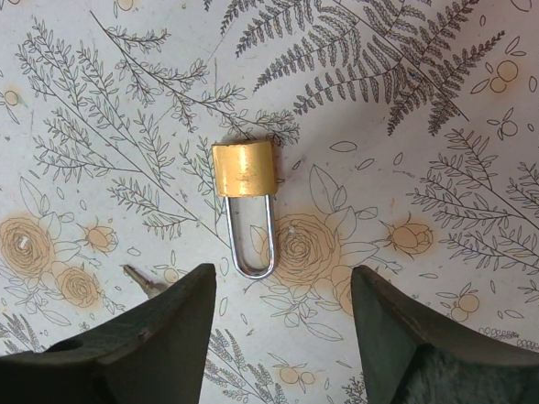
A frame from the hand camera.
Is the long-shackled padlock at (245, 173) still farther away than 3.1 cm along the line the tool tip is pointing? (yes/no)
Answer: yes
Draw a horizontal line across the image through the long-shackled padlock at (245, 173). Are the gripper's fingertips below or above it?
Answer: below
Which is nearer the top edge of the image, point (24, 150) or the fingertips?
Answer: point (24, 150)
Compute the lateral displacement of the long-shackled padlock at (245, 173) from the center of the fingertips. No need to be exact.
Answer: left by 2 cm
